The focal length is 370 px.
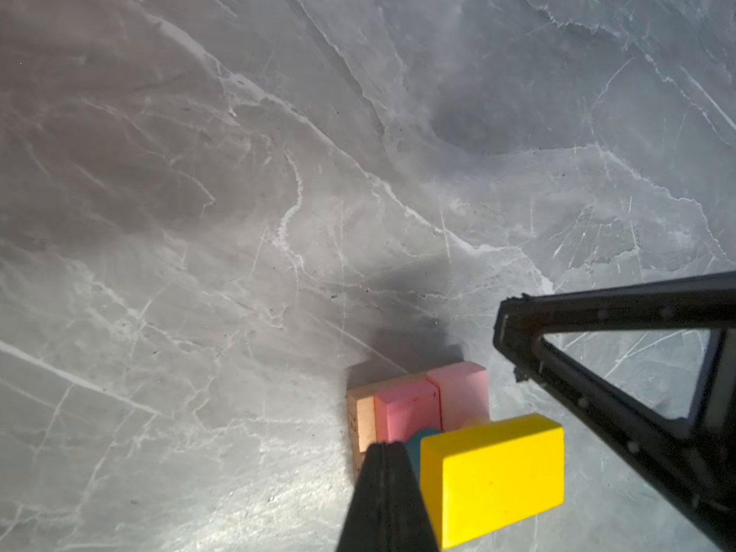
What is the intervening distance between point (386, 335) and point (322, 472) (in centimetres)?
7.0

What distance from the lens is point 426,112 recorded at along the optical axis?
0.202 meters

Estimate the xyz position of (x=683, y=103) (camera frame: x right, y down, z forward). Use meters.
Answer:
(0.269, -0.137, 0.295)

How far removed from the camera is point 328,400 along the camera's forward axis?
19.2 centimetres

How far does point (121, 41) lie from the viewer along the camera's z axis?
14.7 cm

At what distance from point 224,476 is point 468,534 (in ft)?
0.354

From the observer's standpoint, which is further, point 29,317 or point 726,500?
point 29,317

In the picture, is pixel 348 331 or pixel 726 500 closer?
pixel 726 500

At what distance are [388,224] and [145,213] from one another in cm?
11.0

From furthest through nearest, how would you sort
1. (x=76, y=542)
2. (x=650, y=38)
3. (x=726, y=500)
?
(x=650, y=38) > (x=76, y=542) > (x=726, y=500)

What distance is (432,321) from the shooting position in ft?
0.698

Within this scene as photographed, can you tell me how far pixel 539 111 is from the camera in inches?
9.18

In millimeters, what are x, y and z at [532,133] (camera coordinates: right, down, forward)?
(108, -87, 233)

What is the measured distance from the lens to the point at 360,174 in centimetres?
19.0

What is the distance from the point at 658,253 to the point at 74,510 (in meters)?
0.392

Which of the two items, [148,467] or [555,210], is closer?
[148,467]

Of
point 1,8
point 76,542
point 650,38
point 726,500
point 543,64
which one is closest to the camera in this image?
point 726,500

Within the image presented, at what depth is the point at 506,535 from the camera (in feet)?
0.813

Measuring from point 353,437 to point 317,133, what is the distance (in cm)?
14.1

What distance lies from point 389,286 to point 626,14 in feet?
0.894

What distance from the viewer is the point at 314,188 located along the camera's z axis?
0.593 feet

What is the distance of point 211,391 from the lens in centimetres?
17.1

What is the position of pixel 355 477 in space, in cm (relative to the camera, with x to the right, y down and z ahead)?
(-0.6, 9.6, 19.9)
